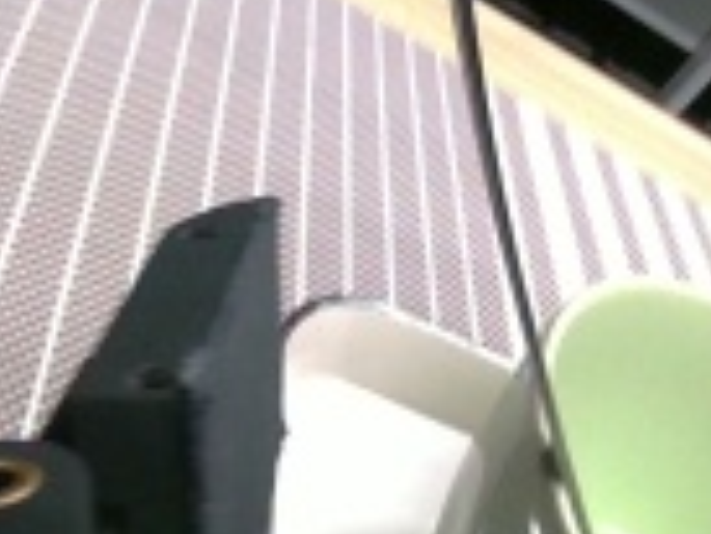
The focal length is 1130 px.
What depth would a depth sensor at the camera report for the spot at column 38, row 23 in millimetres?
The spot at column 38, row 23 sits about 275 millimetres away.

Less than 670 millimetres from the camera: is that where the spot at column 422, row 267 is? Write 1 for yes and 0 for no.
1

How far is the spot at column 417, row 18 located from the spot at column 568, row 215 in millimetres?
~97 millimetres

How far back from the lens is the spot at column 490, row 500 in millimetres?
159 millimetres from the camera.

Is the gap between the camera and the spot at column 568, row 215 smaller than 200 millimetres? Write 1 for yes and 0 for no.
0

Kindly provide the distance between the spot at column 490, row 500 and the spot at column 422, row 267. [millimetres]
Approximately 140 millimetres.

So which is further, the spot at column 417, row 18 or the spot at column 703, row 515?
Farther: the spot at column 417, row 18

